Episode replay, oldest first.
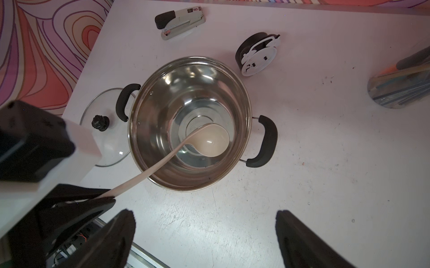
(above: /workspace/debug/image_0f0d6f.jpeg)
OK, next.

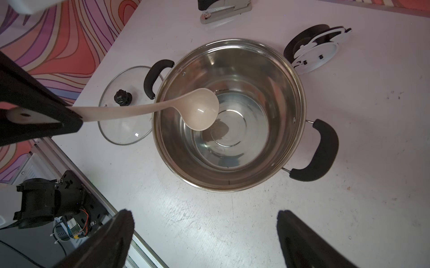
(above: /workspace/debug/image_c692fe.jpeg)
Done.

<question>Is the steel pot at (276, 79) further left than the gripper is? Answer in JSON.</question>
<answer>{"estimate": false}</answer>
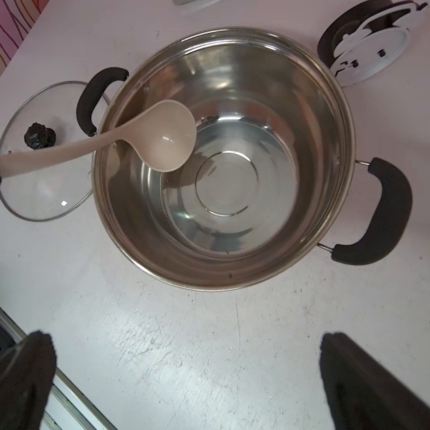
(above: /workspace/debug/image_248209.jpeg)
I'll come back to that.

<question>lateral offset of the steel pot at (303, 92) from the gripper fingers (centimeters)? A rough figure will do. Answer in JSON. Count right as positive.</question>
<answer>{"right_cm": 12}</answer>
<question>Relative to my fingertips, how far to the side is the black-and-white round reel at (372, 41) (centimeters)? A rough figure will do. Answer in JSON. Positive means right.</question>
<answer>{"right_cm": 20}</answer>
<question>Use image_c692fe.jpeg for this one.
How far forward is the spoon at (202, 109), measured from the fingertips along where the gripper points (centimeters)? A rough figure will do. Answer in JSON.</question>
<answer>{"estimate_cm": 24}</answer>
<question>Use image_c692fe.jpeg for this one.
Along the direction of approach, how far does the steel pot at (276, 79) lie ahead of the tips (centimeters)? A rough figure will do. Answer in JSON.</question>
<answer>{"estimate_cm": 23}</answer>
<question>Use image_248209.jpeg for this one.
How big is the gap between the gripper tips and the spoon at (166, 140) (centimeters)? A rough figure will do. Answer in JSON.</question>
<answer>{"estimate_cm": 29}</answer>
